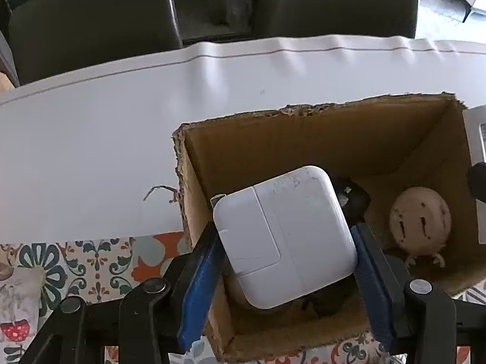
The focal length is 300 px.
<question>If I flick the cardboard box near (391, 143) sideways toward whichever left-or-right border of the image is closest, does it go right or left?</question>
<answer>Right</answer>
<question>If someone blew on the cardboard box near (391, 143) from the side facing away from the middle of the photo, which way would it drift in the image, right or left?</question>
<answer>Left</answer>
